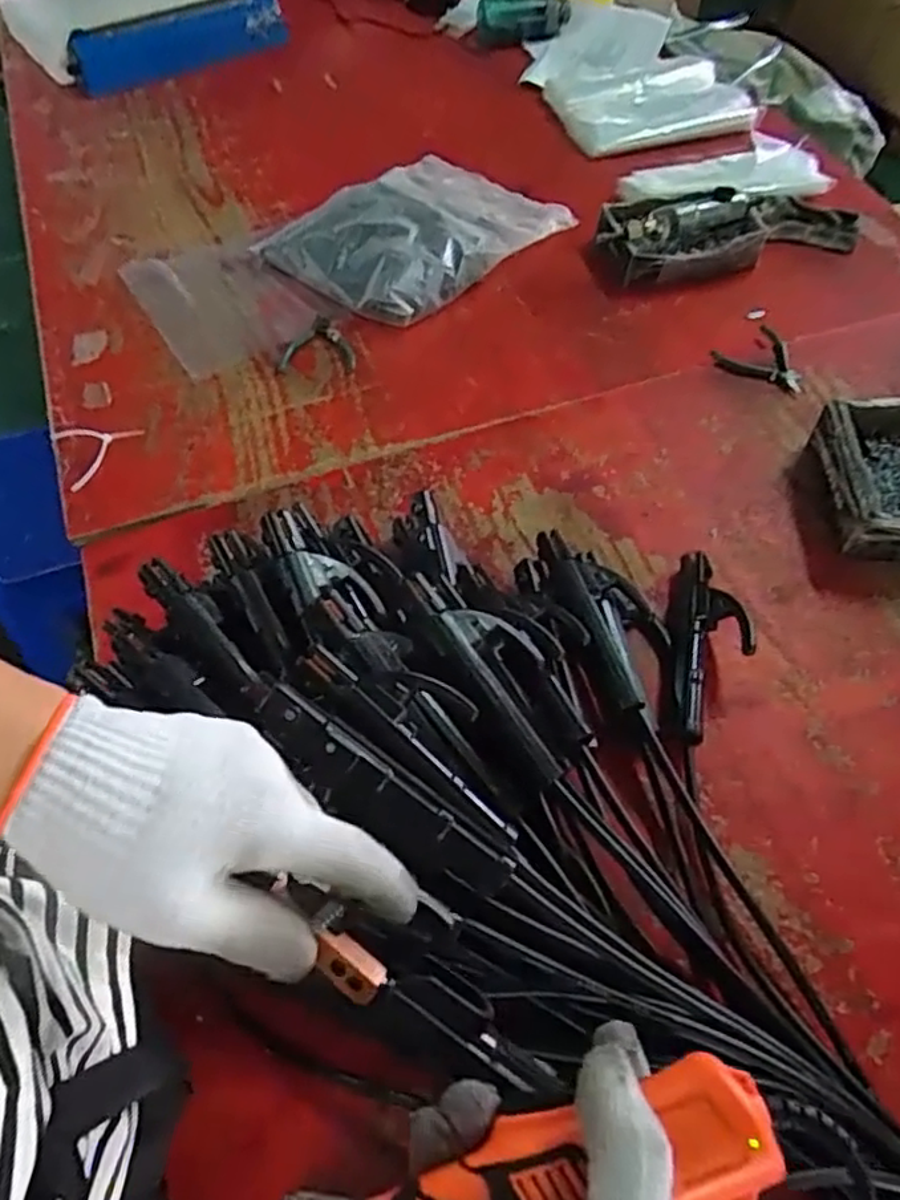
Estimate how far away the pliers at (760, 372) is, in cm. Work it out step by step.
Edges: (710, 353), (801, 385)
Actual span across the view ≈ 11.8 cm
Span in the image = sqrt((801 - 710)^2 + (385 - 353)^2) = 96 px
Focal length ≈ 770 px
Depth = focal length * actual span / span in the image = 770 * 11.8 / 96 = 94.6 cm
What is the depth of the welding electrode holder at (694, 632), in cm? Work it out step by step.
Edges: (701, 551), (696, 746)
Actual span across the view ≈ 18.0 cm
Span in the image = sqrt((701 - 696)^2 + (746 - 551)^2) = 195 px
Depth = focal length * actual span / span in the image = 770 * 18.0 / 195 = 71.1 cm
